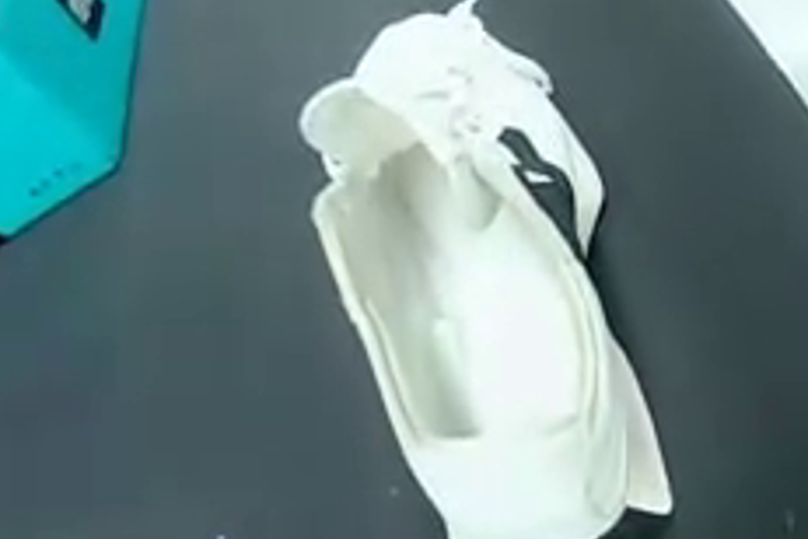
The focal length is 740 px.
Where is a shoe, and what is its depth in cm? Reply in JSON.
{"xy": [498, 197], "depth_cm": 26.0}
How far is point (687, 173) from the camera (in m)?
0.348
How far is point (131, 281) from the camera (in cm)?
42.5
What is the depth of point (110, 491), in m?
0.366
